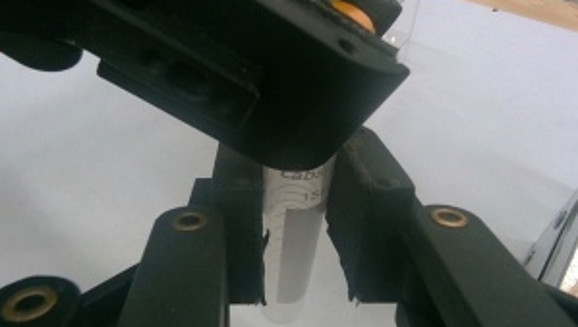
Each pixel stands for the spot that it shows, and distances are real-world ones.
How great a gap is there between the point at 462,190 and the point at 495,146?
0.147 ft

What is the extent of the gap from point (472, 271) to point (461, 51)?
301 millimetres

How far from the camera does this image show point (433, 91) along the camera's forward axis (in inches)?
11.48

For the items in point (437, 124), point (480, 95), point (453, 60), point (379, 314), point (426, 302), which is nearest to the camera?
point (426, 302)

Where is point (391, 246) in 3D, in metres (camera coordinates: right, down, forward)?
(0.019, 0.016, 0.081)

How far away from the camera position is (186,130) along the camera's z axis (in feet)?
0.863

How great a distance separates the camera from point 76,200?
223mm

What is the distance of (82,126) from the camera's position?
263mm

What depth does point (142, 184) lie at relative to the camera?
0.760 feet

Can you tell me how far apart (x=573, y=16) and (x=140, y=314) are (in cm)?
47.9

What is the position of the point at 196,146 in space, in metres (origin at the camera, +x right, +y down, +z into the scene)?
(-0.057, -0.011, 0.253)

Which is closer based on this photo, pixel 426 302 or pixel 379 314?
pixel 426 302

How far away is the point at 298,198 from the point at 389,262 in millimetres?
22

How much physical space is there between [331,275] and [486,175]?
110 mm

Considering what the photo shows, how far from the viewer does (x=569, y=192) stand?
23.4cm

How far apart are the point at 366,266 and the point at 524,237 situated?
16.7cm

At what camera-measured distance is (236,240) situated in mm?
78

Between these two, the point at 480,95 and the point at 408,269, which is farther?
the point at 480,95

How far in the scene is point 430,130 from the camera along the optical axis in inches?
10.47

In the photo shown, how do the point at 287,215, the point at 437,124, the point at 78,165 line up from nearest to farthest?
the point at 287,215 < the point at 78,165 < the point at 437,124

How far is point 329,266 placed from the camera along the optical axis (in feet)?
0.658

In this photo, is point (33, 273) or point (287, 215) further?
point (33, 273)

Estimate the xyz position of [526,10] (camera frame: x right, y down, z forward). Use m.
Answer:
(0.227, -0.146, 0.413)
